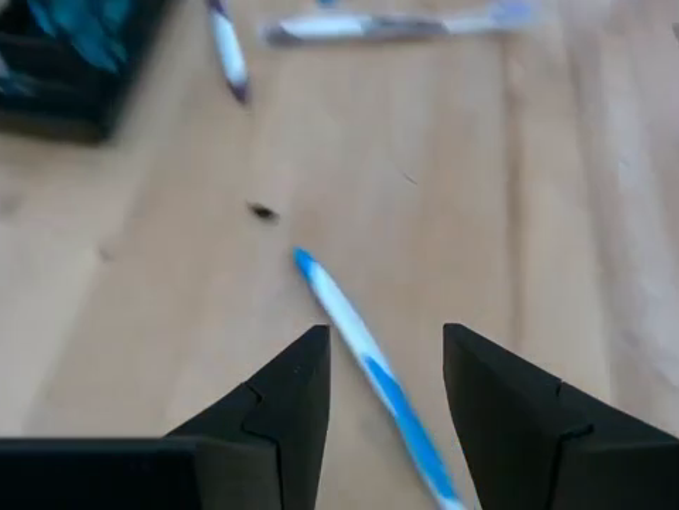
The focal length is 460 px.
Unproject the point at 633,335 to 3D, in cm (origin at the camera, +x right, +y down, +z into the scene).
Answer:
(14.1, 3.8, 21.8)

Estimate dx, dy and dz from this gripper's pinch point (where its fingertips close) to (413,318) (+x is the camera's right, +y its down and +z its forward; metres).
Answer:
(0.023, 0.008, 0.099)

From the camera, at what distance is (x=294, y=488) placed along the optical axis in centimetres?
6.8

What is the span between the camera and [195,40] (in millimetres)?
280

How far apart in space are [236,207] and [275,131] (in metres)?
0.054

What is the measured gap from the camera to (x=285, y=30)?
11.27 inches

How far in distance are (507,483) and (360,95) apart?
0.792 ft

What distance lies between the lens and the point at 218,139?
0.244 meters

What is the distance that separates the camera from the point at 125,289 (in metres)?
0.197

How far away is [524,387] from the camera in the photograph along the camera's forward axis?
7.2 centimetres

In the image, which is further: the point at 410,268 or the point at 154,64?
the point at 154,64

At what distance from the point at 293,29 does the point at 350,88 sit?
55 mm

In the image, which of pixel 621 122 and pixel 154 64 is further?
pixel 621 122

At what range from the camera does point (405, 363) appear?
197mm

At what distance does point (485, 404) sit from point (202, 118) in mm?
221

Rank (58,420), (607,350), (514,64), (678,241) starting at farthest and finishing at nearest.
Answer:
(514,64)
(678,241)
(607,350)
(58,420)

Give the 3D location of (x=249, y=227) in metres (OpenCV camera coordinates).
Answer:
(-0.043, -0.013, 0.220)

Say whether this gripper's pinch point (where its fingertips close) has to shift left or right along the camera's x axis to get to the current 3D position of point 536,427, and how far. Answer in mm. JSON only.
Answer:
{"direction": "right", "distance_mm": 17}

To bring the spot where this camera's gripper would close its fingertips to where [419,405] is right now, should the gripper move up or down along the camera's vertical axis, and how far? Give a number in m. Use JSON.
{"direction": "down", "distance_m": 0.042}

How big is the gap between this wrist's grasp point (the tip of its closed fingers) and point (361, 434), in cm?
8.7

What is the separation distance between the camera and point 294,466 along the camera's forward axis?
67 mm

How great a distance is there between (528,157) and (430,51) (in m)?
0.100

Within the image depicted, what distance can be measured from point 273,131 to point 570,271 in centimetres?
17.3

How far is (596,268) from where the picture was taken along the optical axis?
23.4 cm

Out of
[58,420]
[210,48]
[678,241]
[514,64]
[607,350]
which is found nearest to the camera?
[58,420]

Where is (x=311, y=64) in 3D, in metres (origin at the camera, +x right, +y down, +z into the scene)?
(-0.017, -0.117, 0.282)

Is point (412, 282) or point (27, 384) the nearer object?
point (27, 384)
